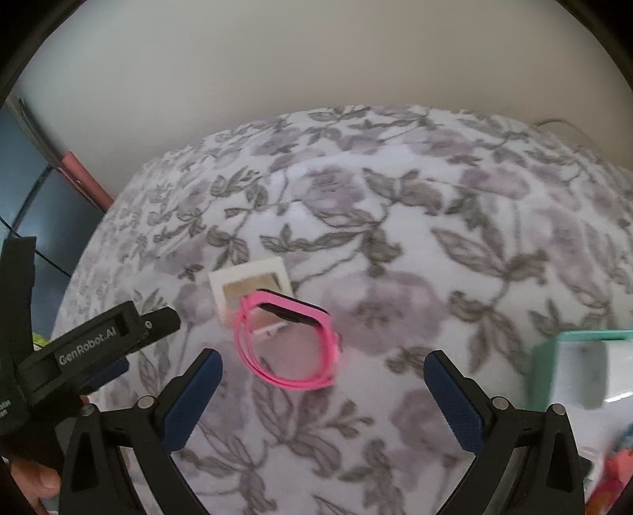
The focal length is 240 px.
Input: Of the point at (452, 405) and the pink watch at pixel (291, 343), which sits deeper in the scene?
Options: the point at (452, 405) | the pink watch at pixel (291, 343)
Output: the pink watch at pixel (291, 343)
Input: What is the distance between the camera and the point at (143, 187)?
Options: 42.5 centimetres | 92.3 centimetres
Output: 42.5 centimetres
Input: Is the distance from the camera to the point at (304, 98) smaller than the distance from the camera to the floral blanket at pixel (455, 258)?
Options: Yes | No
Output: No
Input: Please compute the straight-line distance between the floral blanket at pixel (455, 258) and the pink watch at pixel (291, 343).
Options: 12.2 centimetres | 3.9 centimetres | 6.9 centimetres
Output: 12.2 centimetres
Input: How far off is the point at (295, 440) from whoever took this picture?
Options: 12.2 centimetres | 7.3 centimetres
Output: 12.2 centimetres
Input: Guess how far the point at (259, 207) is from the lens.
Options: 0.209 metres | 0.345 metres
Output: 0.209 metres
